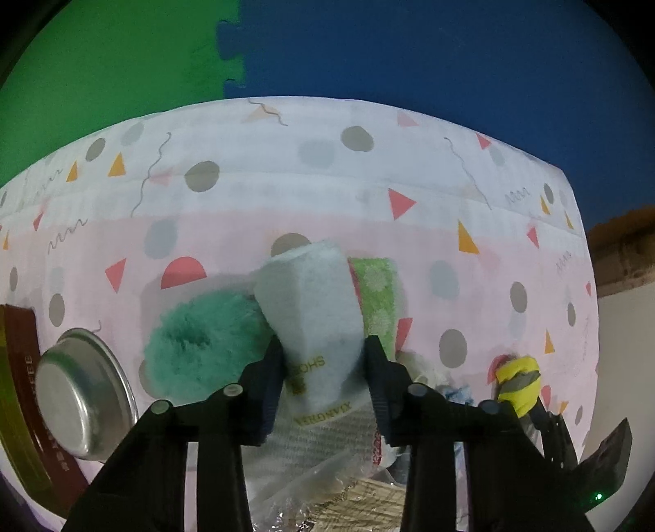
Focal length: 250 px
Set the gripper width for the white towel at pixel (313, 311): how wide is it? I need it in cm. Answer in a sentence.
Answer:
The real width of the white towel at pixel (313, 311) is roughly 3.8 centimeters.
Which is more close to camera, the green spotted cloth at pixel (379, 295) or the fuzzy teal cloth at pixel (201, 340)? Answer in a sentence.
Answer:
Looking at the green spotted cloth at pixel (379, 295) and the fuzzy teal cloth at pixel (201, 340), what sits nearer the lens is the fuzzy teal cloth.
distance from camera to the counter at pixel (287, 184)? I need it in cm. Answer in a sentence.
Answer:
Relative to the camera, the counter at pixel (287, 184) sits at a depth of 18.7 centimeters.
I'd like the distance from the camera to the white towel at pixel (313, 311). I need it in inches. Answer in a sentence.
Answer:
The white towel at pixel (313, 311) is at a depth of 4.2 inches.
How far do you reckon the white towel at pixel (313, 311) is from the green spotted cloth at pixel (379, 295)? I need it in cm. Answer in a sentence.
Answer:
Measured point to point, the white towel at pixel (313, 311) and the green spotted cloth at pixel (379, 295) are 5.9 centimeters apart.
